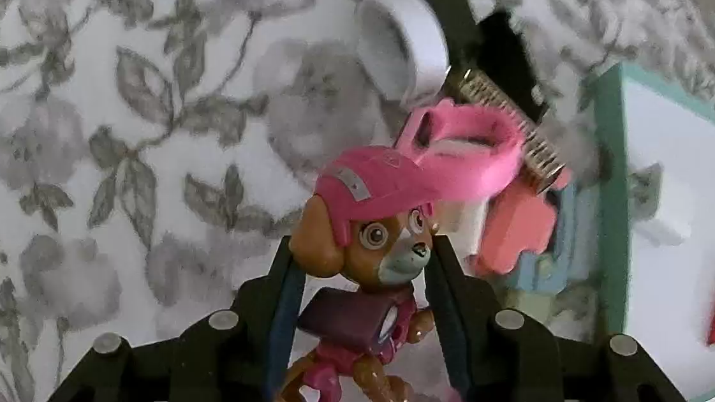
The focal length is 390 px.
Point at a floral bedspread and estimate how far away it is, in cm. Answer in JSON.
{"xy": [109, 78], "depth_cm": 18.2}
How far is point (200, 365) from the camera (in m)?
0.062
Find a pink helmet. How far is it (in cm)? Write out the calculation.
Location: (371, 182)
Edge pixels: (326, 204), (424, 172)
Apparent size = √((424 - 326)² + (204 - 172)²) = 103 px
Physical size ≈ 2.9 cm
Depth = focal length · physical size / apparent size = 390 · 2.9 / 103 = 11.0 cm
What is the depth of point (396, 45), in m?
0.202
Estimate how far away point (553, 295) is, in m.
0.174
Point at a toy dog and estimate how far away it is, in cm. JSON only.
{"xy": [364, 225], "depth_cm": 10.0}
